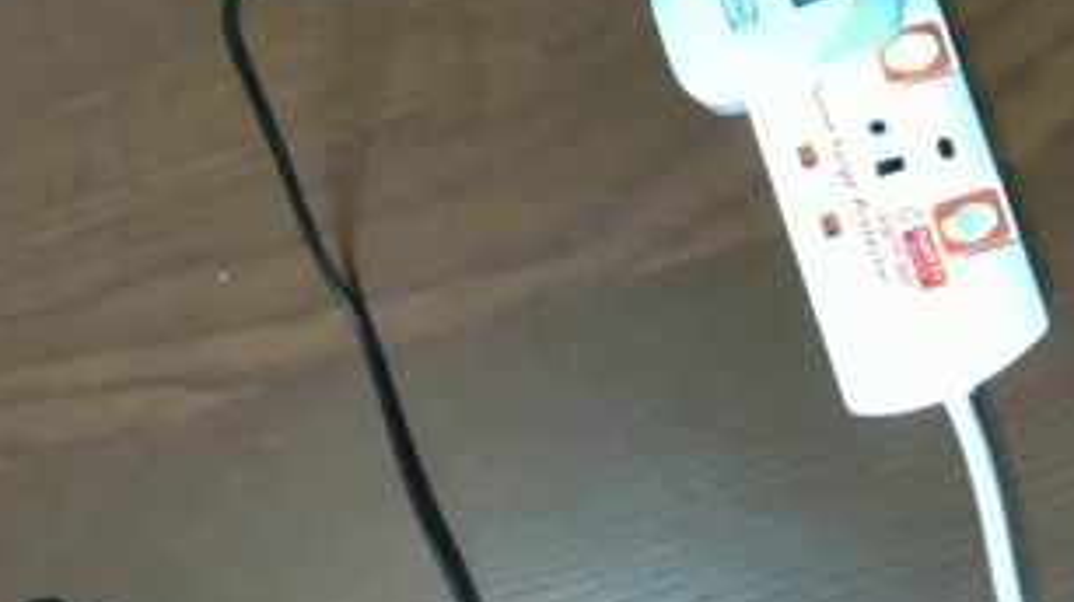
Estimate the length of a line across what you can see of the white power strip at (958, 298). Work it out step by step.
True span ≈ 6.4 cm
Edge pixels: (826, 345), (1030, 273)
Span in the image = √((1030 - 826)² + (345 - 273)²) = 216 px
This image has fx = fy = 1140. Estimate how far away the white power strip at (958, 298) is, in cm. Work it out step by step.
Depth = focal length · true span / span in the image = 1140 · 6.4 / 216 = 33.8 cm
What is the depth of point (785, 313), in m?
0.369
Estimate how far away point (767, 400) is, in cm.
36.9
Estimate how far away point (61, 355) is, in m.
0.426
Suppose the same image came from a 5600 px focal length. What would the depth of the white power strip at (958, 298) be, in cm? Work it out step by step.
Depth = focal length · true span / span in the image = 5600 · 6.4 / 216 = 165.9 cm
